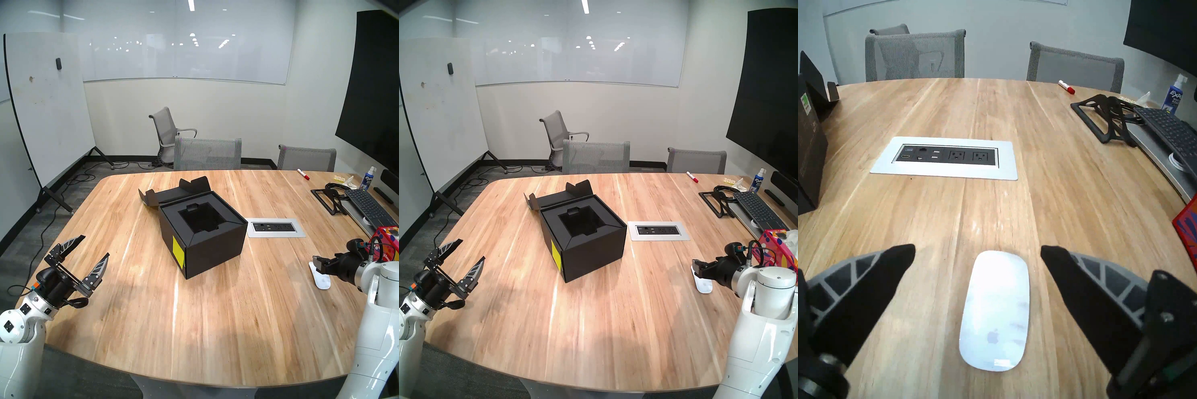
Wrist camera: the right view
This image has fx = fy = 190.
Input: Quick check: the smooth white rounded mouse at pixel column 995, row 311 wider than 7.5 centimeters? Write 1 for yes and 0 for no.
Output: 0
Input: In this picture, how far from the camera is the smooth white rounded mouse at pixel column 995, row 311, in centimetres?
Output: It's roughly 16.2 centimeters from the lens.
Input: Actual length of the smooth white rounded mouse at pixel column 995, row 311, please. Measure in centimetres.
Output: Best guess, 11.1 centimeters.
